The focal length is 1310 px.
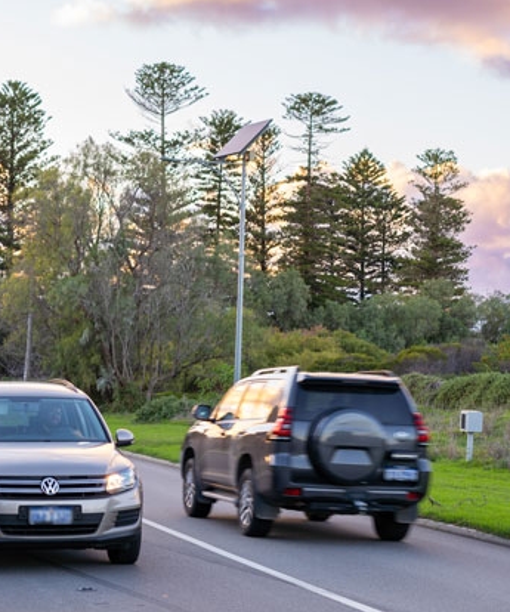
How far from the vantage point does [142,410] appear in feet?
157

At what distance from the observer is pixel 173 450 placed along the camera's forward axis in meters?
32.0

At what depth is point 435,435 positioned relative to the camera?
32.2 metres

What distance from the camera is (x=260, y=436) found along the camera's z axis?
1537cm

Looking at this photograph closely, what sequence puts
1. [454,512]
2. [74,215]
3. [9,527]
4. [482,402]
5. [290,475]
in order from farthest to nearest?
[74,215], [482,402], [454,512], [290,475], [9,527]

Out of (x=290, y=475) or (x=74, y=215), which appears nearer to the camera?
(x=290, y=475)

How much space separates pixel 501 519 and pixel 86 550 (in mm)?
5938

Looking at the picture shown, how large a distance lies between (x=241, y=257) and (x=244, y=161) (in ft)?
7.67

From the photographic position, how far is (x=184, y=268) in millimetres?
57523

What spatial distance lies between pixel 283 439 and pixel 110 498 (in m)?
3.42

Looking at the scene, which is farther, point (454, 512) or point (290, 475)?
point (454, 512)

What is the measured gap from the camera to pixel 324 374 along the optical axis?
15.2 m

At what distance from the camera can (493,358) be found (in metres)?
70.2

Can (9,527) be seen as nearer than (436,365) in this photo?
Yes

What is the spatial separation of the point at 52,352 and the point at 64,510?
4801 centimetres

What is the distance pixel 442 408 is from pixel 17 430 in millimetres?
27662

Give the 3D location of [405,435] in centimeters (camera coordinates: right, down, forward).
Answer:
(172, 147, 1506)

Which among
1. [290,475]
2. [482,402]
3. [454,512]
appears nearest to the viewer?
[290,475]

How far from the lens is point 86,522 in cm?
1178

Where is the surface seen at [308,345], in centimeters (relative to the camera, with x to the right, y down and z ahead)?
(309, 227, 7652)

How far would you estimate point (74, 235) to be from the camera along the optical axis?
58.5m

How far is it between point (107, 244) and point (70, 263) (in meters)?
1.90

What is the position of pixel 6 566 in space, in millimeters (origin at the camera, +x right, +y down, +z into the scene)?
(-2341, 2459, 12408)
